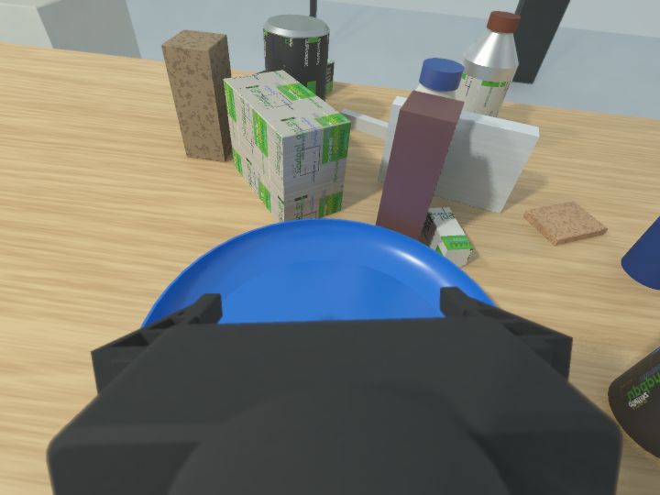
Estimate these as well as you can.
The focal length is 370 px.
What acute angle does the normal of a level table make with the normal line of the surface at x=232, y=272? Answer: around 31°
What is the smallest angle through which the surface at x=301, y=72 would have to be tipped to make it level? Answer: around 90°
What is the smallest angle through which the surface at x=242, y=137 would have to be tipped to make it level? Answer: around 90°
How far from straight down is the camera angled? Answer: around 45°
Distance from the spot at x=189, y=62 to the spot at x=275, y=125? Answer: around 12 cm
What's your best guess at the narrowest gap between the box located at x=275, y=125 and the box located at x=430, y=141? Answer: around 4 cm
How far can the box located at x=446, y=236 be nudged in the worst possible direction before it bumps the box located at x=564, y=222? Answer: around 9 cm
